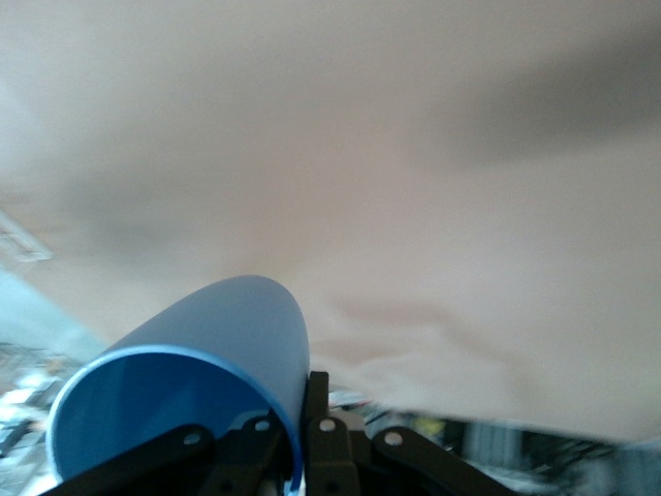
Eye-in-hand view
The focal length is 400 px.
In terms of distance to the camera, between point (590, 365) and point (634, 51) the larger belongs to point (590, 365).
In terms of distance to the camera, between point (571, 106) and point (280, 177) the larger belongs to point (280, 177).
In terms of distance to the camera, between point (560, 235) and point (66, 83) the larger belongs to point (66, 83).
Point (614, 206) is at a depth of 38.3 centimeters.
